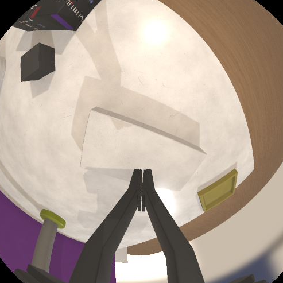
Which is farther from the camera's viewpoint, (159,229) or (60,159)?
(60,159)

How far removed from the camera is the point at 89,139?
11.1 cm

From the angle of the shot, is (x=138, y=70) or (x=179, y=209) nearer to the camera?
(x=138, y=70)

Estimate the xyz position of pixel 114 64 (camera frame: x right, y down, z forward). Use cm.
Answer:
(-3.0, -8.2, 10.1)

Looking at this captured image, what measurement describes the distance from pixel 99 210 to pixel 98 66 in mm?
255

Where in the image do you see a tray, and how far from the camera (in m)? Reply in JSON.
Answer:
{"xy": [219, 192], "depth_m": 0.212}

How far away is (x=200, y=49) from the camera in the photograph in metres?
0.094

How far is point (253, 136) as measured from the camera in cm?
103.0

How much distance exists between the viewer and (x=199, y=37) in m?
0.086

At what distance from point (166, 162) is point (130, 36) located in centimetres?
15.2

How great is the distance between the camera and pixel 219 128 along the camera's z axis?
5.61 inches

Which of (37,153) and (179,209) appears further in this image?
(179,209)

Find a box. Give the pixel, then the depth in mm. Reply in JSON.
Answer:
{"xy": [138, 150], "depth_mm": 121}

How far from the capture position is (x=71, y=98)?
11.1 centimetres

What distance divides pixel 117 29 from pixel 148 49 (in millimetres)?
44

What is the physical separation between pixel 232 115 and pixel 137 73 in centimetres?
15.1

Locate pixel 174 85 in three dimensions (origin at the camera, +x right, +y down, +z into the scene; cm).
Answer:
(3.7, -6.4, 11.5)

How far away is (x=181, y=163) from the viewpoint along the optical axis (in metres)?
0.134

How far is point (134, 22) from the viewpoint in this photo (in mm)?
78
